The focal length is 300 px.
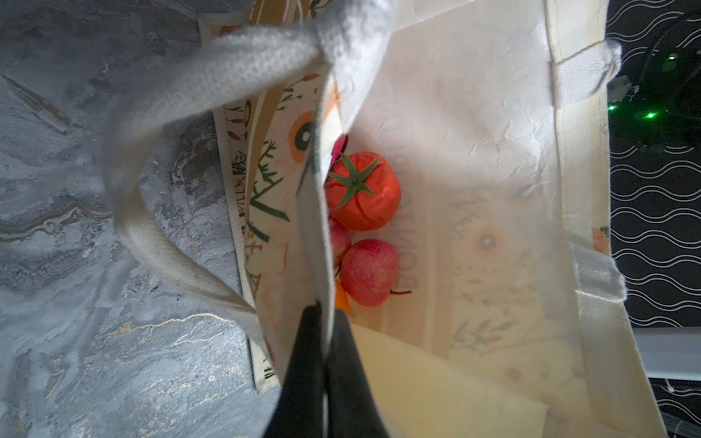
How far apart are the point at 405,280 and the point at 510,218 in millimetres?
109

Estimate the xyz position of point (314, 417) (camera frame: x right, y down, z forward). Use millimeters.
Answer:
(-8, 37, 65)

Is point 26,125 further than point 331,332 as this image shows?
Yes

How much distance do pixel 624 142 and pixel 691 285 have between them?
265 millimetres

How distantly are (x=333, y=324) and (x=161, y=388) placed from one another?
272 mm

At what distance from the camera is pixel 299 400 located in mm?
68

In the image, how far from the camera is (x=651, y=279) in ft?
2.11

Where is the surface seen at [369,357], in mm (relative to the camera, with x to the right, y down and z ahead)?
(14, 98, 249)

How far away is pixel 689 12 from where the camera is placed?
0.51m

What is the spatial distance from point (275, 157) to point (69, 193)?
21.4 centimetres

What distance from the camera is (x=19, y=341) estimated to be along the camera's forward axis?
217 millimetres

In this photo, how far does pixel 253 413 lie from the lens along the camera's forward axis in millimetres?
331

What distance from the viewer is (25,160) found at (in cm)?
20.9

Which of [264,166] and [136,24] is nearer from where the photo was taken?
[264,166]

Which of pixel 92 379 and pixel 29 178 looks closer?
pixel 29 178

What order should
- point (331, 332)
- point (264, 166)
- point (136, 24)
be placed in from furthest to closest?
point (136, 24) > point (264, 166) > point (331, 332)

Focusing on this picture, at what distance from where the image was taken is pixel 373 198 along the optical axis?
0.28 metres

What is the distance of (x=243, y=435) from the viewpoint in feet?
1.07

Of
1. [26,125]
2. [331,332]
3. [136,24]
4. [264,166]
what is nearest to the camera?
[331,332]

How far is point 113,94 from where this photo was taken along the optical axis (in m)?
0.24

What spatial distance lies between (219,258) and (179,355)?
3.39 inches

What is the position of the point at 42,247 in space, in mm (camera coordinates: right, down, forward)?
(-235, 20, 220)
